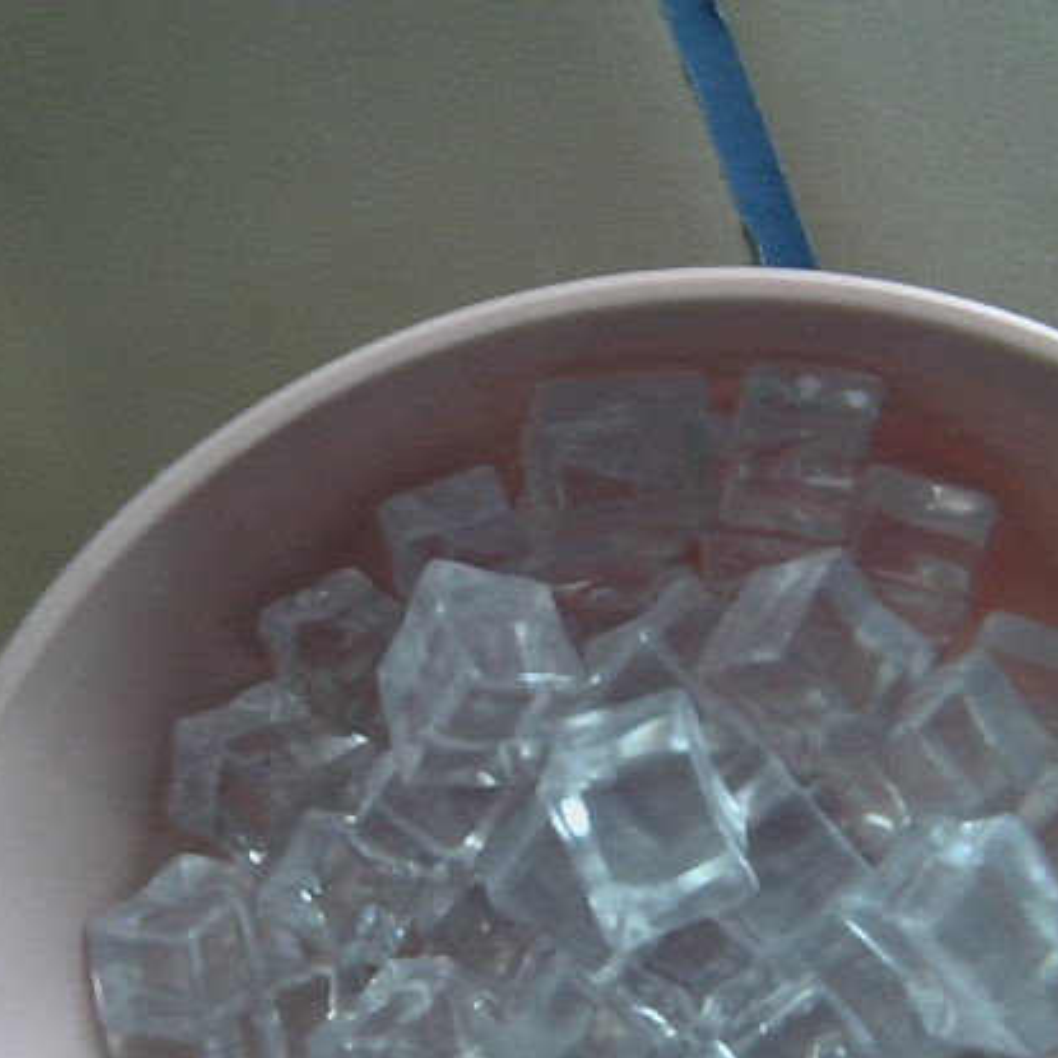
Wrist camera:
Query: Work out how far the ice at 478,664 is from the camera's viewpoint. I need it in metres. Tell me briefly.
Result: 0.158 m, roughly.
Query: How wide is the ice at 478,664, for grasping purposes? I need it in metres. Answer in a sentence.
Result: It measures about 0.024 m.
